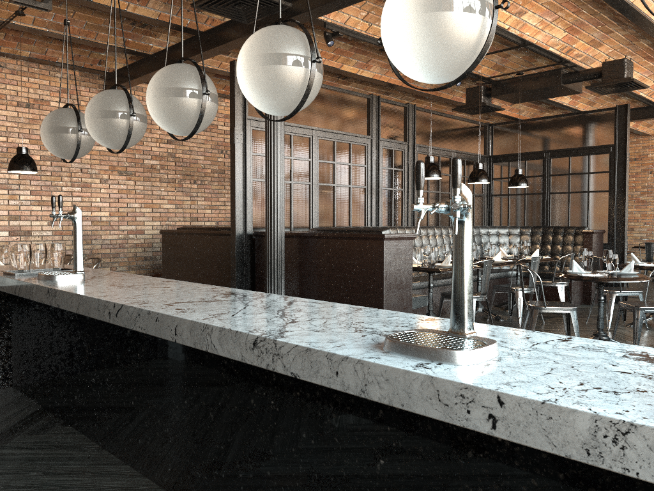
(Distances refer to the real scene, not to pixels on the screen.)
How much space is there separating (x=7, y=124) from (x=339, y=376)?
797cm

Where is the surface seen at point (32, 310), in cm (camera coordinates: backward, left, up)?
(-394, 205, -45)

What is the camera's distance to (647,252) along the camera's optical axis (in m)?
11.9

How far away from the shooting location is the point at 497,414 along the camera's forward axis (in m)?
1.20

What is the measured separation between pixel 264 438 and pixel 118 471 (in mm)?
1190

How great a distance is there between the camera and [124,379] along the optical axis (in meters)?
2.94

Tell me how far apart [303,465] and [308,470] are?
1.1 inches

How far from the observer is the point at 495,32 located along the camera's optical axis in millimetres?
6522

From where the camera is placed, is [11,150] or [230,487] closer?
[230,487]

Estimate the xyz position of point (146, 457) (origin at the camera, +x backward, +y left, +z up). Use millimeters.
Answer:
(-2783, 886, -1040)

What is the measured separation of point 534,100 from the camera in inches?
355

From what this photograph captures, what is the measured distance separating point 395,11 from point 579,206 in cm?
865

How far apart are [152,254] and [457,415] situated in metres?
8.73

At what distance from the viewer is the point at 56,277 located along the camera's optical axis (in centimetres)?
345

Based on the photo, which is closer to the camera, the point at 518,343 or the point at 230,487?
the point at 518,343

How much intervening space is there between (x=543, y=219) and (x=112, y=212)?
7.13 meters

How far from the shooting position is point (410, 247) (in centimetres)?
545

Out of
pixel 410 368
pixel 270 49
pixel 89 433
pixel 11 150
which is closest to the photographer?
pixel 410 368

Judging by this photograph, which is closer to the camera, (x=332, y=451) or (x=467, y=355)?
(x=467, y=355)

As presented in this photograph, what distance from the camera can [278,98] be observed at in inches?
83.2

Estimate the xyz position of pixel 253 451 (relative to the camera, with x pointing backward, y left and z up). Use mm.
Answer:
(-2154, 278, -783)

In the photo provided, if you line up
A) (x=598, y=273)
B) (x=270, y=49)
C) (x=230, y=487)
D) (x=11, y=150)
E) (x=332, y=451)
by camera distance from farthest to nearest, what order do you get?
1. (x=11, y=150)
2. (x=598, y=273)
3. (x=230, y=487)
4. (x=270, y=49)
5. (x=332, y=451)

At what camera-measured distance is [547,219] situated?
31.7ft
